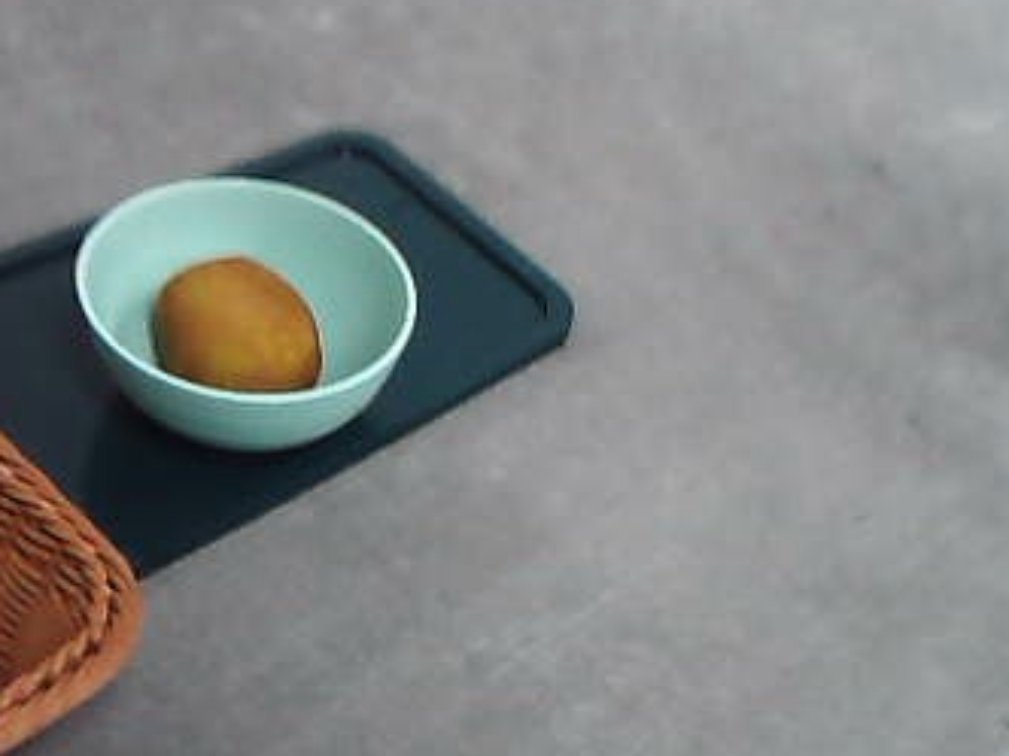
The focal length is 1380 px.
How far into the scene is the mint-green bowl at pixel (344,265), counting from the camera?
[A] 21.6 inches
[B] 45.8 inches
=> A
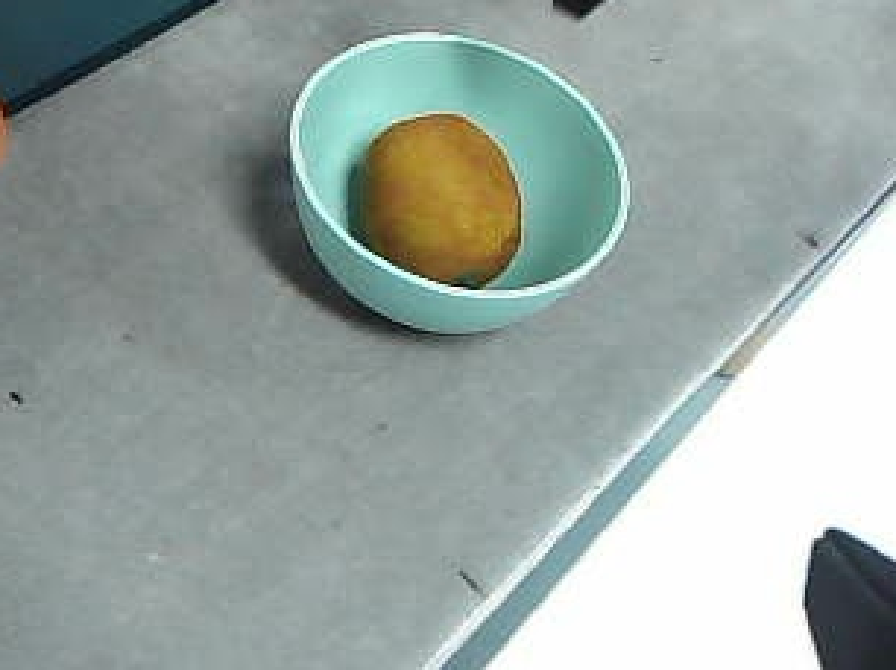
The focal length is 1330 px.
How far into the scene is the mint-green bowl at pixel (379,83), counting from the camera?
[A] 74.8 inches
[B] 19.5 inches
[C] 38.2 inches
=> B
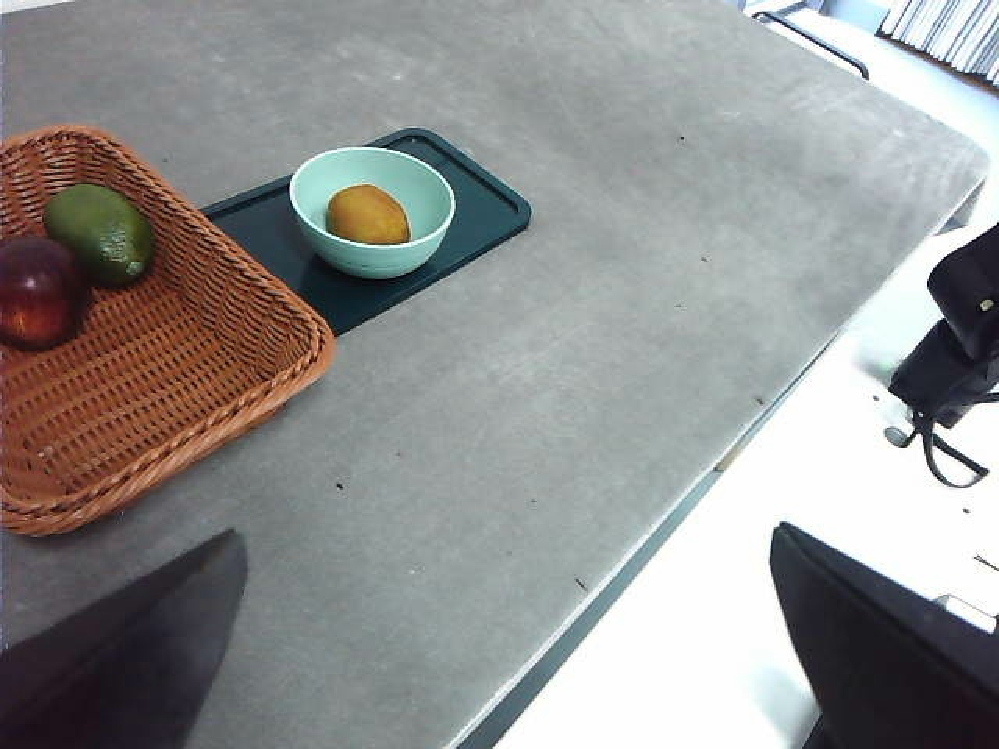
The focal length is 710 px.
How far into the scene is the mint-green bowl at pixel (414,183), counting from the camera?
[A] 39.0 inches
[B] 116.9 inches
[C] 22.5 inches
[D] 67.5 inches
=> C
